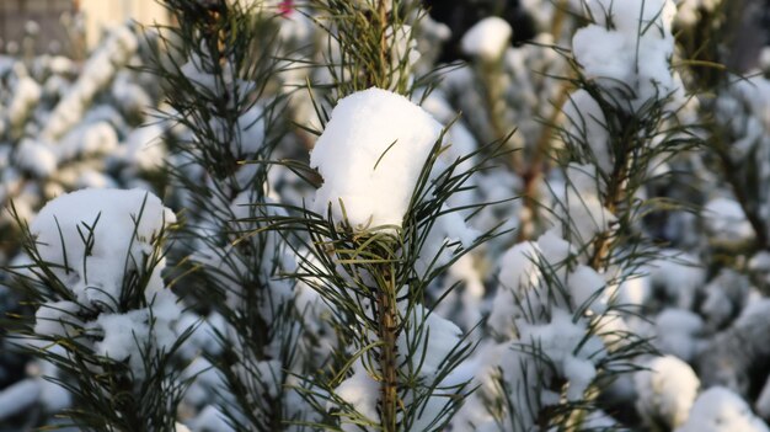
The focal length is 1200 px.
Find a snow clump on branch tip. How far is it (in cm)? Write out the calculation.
Position in the image: (372, 158)
Edges: (347, 222), (399, 95)
Apparent span = sqrt((399 - 347)^2 + (222 - 95)^2) = 137 px
Actual span ≈ 6.8 cm
Distance from the camera = focal length * actual span / apparent span = 1200 * 6.8 / 137 = 59.6 cm
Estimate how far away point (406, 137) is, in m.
0.601
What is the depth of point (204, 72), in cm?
84.7
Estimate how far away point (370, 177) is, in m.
0.589
